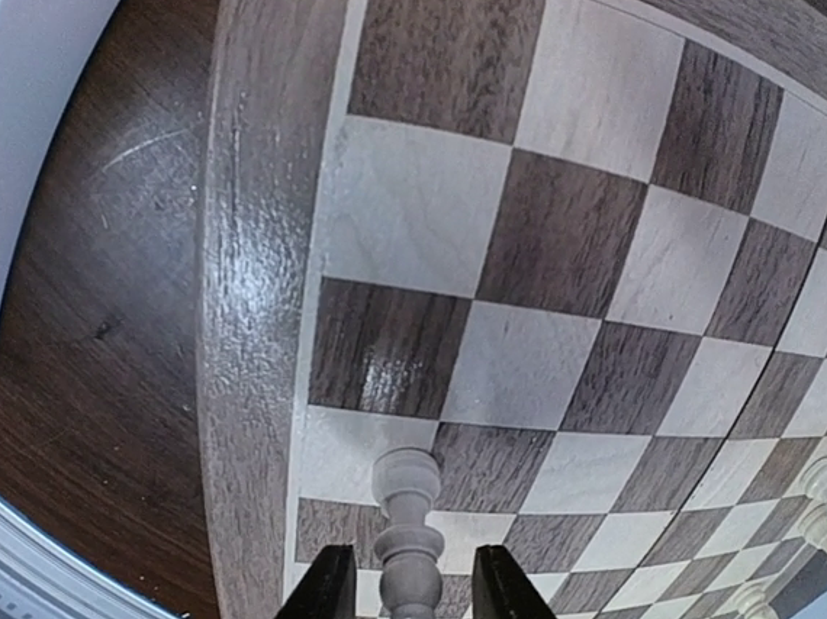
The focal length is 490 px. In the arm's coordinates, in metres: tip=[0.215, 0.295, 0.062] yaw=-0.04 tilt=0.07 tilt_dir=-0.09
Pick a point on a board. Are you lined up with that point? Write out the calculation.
Board: pixel (546, 252)
Spot straight below the gripper: (413, 571)
Gap right in the image ~ 0.029 m
Gap up in the image ~ 0.059 m
Image right, in the arm's axes = (cos(yaw), sin(yaw)) = (cos(-0.04), sin(-0.04)) = (0.999, -0.040)
Image up, in the arm's axes = (-sin(yaw), cos(yaw)) = (0.040, 0.999)
Move = gap right * image right + gap up * image up = 0.029 * (0.999, -0.040) + 0.059 * (0.040, 0.999) = (0.031, 0.058) m
New position = tip + move = (0.215, 0.295) + (0.031, 0.058) = (0.246, 0.353) m
Distance to move = sqrt(0.031**2 + 0.058**2) = 0.066 m
Lined up (within 0.02 m)? 0.066 >= 0.02, so no
